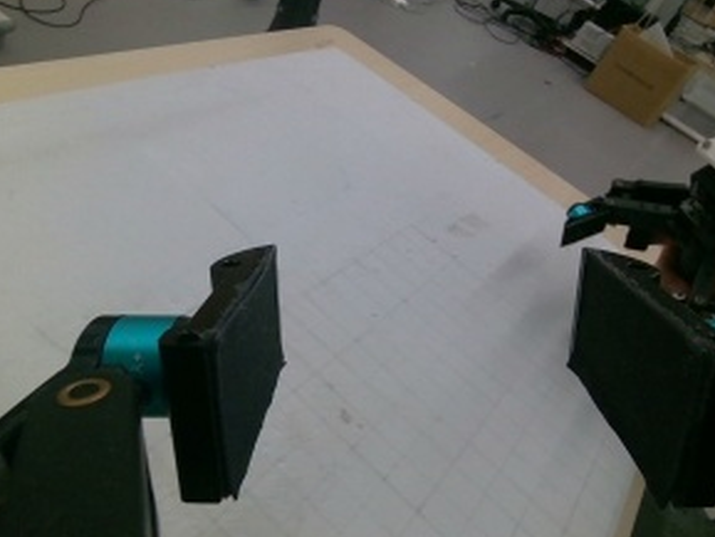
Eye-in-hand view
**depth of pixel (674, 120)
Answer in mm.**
It's 3034 millimetres away.

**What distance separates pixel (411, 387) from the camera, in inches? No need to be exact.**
The depth is 14 inches.

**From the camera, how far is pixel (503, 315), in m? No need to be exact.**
It's roughly 0.42 metres from the lens.

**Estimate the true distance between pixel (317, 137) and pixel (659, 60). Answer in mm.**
2894 millimetres

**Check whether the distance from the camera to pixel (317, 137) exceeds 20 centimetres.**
yep

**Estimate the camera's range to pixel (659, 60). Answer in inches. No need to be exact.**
It's 107 inches away.

